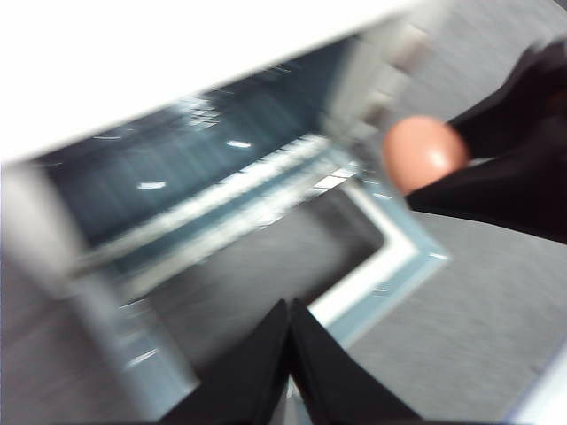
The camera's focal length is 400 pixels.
### How much distance lies between pixel 139,263 and the egg at 424,152, point to point?
0.279 m.

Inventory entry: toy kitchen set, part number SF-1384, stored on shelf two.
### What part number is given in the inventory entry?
SF-1384

### From where this photo was taken, how far away is the egg at 424,152?
0.182 m.

### Find the distance between pixel 298,140 and the camera.
0.446 m.

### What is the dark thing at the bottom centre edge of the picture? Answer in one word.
Gripper

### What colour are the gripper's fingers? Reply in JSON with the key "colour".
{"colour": "black"}

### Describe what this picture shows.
A blurry, tilted view shows a gripper near a small rounded object, beside a white appliance with a dark glass front and an open frame below it, over a grey surface.

